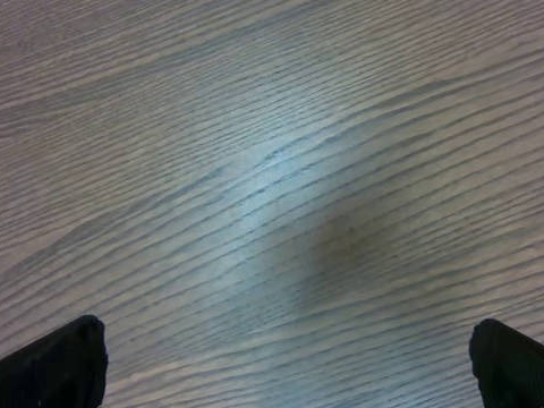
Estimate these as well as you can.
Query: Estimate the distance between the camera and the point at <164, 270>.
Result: 276 mm
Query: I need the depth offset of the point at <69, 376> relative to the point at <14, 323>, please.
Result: -208 mm
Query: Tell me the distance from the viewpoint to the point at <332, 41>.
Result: 256 mm
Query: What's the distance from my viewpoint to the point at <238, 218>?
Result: 268 mm
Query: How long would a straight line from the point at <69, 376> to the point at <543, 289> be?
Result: 286 mm
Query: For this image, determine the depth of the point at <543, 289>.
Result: 244 mm
